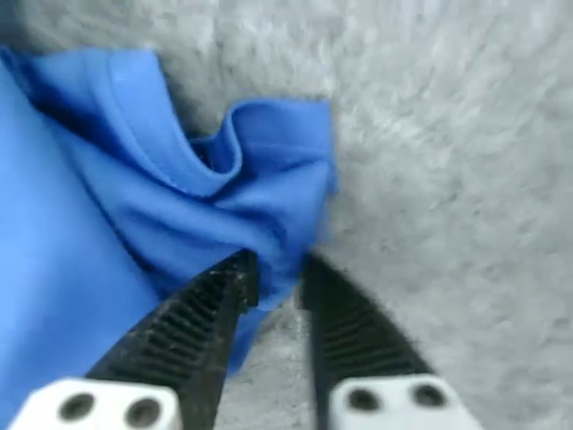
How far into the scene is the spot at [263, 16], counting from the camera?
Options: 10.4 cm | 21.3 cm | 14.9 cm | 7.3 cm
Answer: 10.4 cm
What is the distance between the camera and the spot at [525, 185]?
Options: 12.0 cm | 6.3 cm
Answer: 12.0 cm
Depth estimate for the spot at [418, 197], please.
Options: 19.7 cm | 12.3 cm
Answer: 12.3 cm
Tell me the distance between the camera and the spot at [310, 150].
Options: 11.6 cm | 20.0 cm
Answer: 11.6 cm
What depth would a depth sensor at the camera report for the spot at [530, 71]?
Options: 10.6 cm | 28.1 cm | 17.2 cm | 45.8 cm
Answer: 10.6 cm
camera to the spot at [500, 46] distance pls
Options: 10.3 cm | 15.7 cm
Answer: 10.3 cm
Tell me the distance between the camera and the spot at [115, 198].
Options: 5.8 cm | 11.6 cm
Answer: 11.6 cm
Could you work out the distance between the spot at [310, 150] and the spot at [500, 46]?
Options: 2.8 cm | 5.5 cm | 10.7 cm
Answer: 5.5 cm
